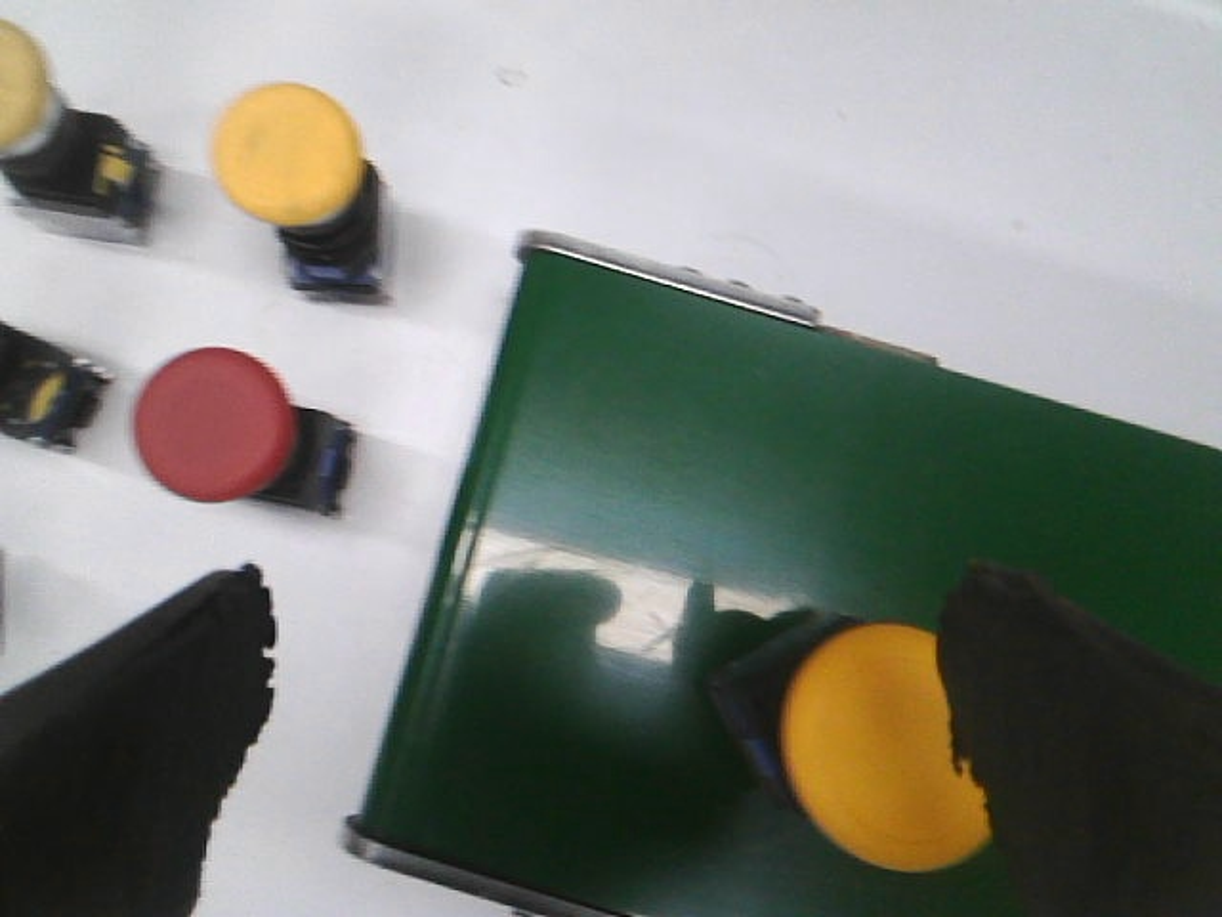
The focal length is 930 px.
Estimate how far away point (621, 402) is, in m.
0.238
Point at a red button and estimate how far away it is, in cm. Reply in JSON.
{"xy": [214, 411], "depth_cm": 22.7}
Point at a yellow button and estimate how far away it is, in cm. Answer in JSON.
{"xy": [875, 782], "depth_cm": 16.0}
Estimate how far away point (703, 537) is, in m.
0.233
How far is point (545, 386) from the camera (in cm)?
23.7
